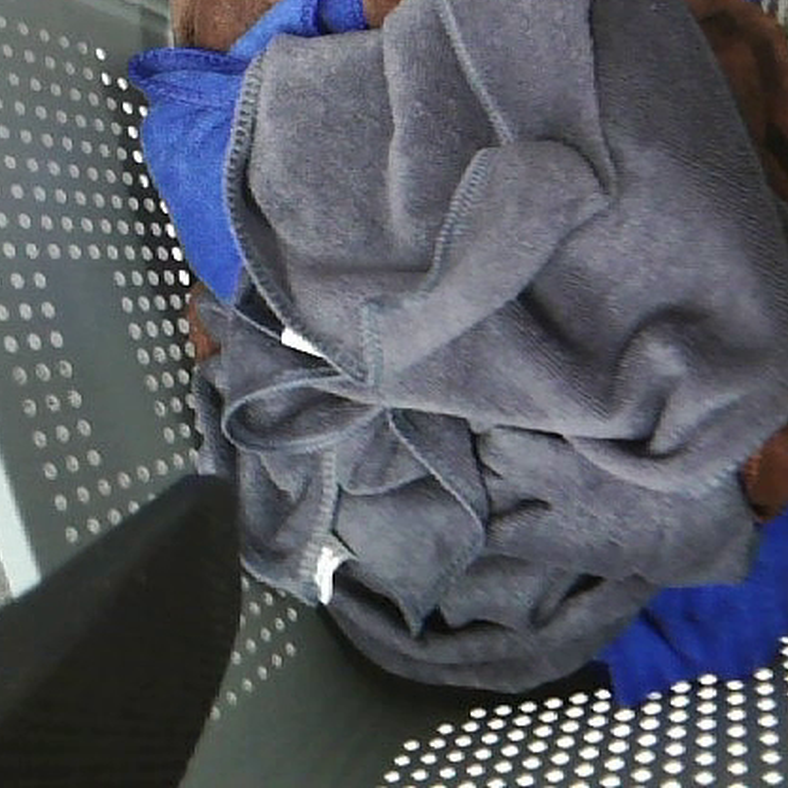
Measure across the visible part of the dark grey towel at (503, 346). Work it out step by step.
Real span ~ 21.9 cm
Edge pixels: (337, 36), (640, 603)
Apparent span = sqrt((640 - 337)**2 + (603 - 36)**2) = 643 px
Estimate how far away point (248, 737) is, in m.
0.32
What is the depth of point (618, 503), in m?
0.30
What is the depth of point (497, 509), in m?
0.33
